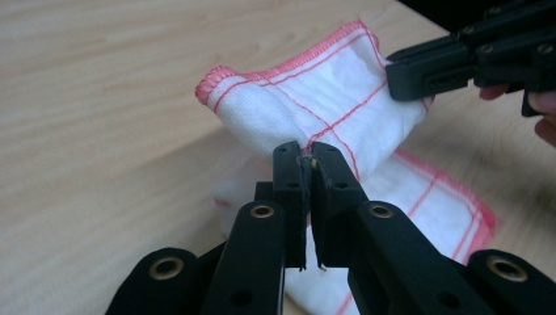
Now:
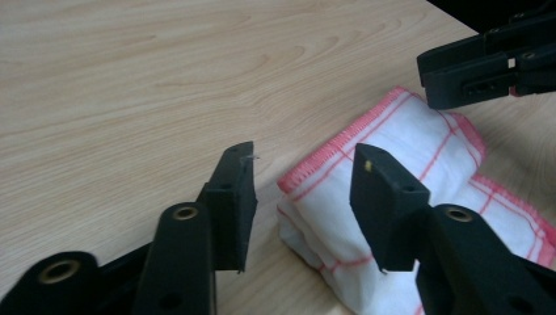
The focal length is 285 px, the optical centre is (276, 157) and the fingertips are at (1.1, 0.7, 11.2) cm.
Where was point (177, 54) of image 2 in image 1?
[127, 56]
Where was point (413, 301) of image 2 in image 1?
[344, 288]
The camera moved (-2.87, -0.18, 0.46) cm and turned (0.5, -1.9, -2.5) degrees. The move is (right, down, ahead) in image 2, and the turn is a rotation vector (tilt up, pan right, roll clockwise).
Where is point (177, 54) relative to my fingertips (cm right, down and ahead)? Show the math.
Same point in image 1: (127, 56)
Lens distortion: small
With the camera's turn undone = (127, 56) rotated by (-0.5, 1.9, 2.5) degrees = (144, 54)
Parallax in x = 144 - 177 = -33 px
Pixels from centre = 144 - 276 = -132 px
Depth = (focal length × move right - pixels from centre × move ahead) / parallax = (285 × (-2.87) - (-132) × 0.46) / (-33) = (-817.95 - (-60.72)) / (-33) = -757.23 / (-33) = 22.9 cm
Right of the camera = (x - centre x) × depth / focal length = (177 - 276) × 22.9 / 285 = -8.0 cm
Down from the camera = (y - centre y) × depth / focal length = (54 - 157) × 22.9 / 285 = -8.3 cm
From the fingertips = (right, down, depth) - fingertips = (-8.0, -8.3, 22.9) - (1.1, 0.7, 11.2) = (-9.1, -9.0, 11.7) cm
Would closing now pinch that exact spot? no
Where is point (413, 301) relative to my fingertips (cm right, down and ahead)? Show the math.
Same point in image 1: (344, 288)
Lens distortion: small
With the camera's turn undone = (344, 288) rotated by (-0.5, 1.9, 2.5) degrees = (348, 295)
Parallax in x = 348 - 413 = -65 px
Pixels from centre = 348 - 276 = 72 px
Depth = (focal length × move right - pixels from centre × move ahead) / parallax = (285 × (-2.87) - 72 × 0.46) / (-65) = (-817.95 - 33.12) / (-65) = -851.07 / (-65) = 13.1 cm
Right of the camera = (x - centre x) × depth / focal length = (413 - 276) × 13.1 / 285 = 6.3 cm
Down from the camera = (y - centre y) × depth / focal length = (301 - 157) × 13.1 / 285 = 6.6 cm
From the fingertips = (right, down, depth) - fingertips = (6.3, 6.6, 13.1) - (1.1, 0.7, 11.2) = (5.2, 5.9, 1.9) cm
Would closing now pinch that exact spot? no
